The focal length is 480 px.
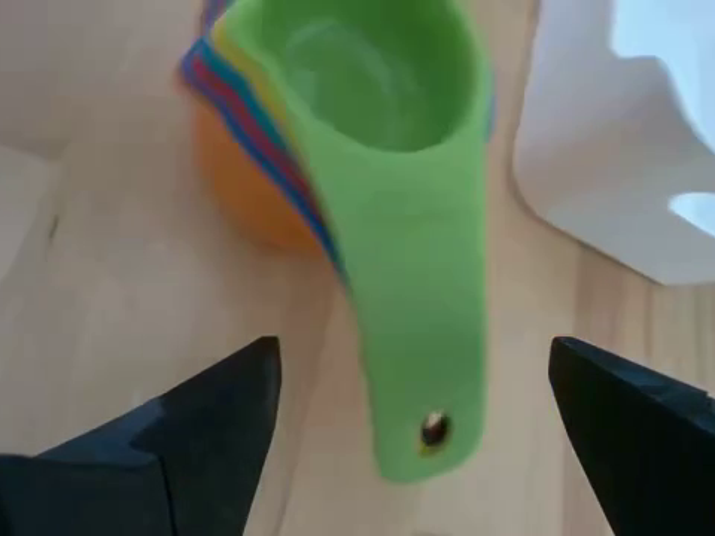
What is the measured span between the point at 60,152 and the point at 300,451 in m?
0.119

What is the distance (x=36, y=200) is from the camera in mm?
144

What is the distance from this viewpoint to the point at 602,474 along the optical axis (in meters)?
0.085

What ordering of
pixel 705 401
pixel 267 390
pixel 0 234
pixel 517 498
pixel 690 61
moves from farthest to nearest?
pixel 690 61 > pixel 517 498 > pixel 0 234 > pixel 267 390 > pixel 705 401

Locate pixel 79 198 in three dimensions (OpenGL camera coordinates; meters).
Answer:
(-0.084, 0.021, -0.148)

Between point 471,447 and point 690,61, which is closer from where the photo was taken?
point 471,447

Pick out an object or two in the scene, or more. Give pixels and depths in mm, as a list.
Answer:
- green handle [411,298]: 109 mm

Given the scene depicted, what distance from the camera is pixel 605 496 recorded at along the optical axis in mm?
84

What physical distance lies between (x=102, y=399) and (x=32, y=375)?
19 millimetres

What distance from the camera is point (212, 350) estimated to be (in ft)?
0.504

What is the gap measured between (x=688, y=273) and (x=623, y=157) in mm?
99

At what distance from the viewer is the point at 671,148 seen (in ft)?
0.492

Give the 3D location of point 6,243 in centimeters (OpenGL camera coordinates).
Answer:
(-9.8, 0.7, -13.9)

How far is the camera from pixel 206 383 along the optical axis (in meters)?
0.080

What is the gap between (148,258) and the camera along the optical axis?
0.152 metres

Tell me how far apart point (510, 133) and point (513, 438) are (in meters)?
0.138

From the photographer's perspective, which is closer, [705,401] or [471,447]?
[705,401]

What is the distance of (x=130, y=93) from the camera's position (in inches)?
6.34
